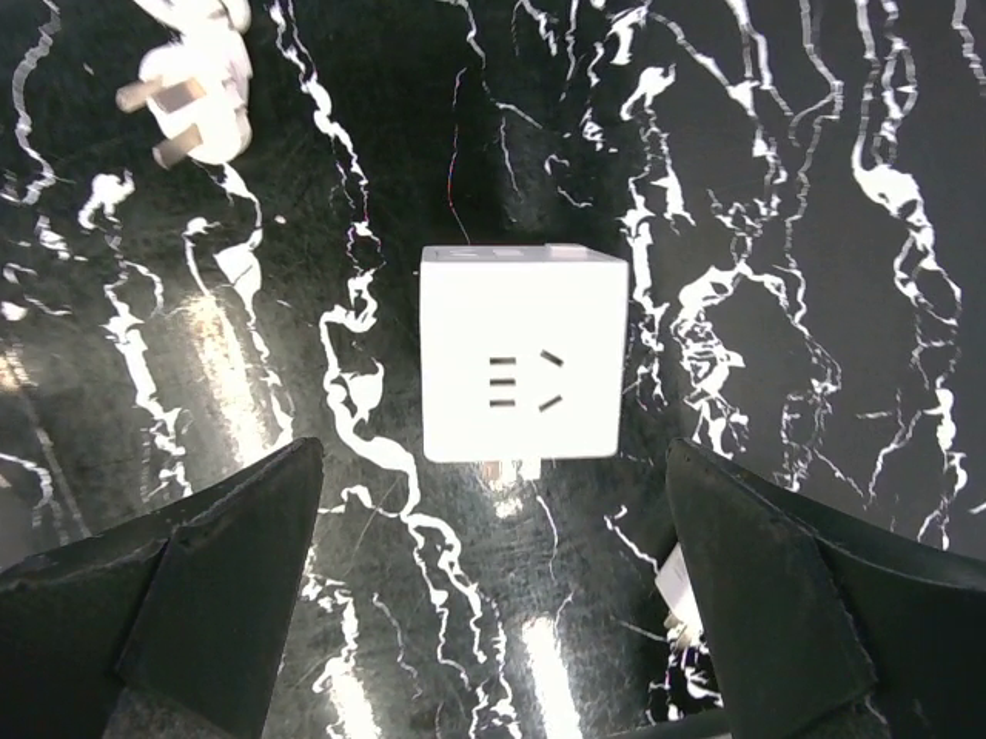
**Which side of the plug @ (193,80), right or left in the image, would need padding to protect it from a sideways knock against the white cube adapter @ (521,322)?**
right

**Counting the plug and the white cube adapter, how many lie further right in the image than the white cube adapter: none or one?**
none

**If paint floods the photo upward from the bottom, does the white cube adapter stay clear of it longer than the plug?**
no

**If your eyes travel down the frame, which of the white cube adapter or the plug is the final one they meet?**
the white cube adapter

